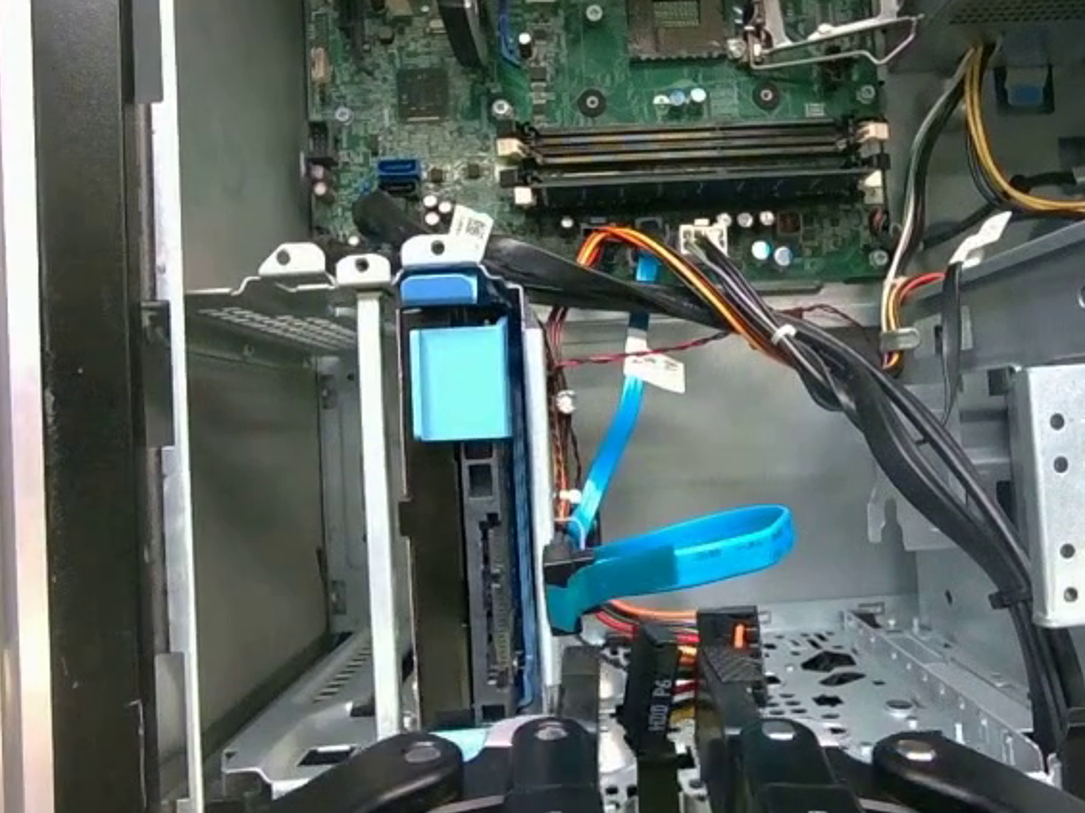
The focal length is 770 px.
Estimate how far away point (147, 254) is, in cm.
16.4
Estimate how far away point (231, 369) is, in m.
0.246
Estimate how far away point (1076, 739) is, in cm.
16.6
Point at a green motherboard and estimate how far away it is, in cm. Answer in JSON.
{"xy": [610, 16], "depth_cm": 32.6}
